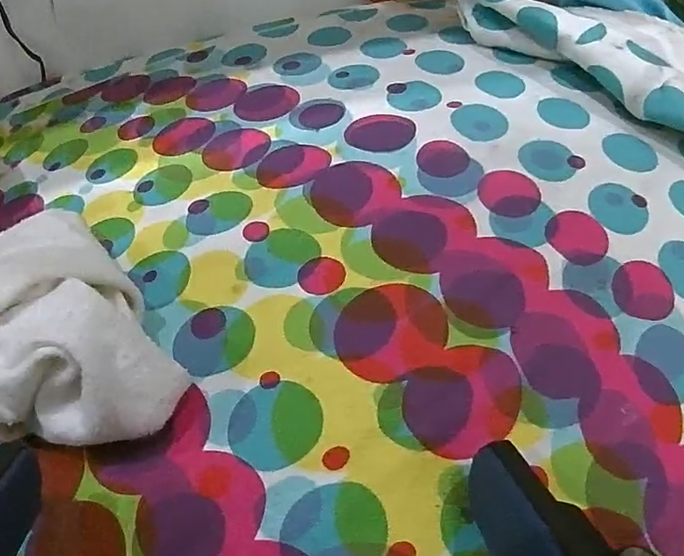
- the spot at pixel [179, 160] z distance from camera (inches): 8.4
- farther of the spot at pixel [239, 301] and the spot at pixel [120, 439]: spot at pixel [239, 301]
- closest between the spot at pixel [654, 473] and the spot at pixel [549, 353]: spot at pixel [654, 473]
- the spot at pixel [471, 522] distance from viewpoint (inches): 4.4
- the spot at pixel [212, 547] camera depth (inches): 4.5
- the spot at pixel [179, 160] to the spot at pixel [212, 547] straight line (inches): 6.0
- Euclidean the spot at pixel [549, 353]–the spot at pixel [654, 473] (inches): 1.7
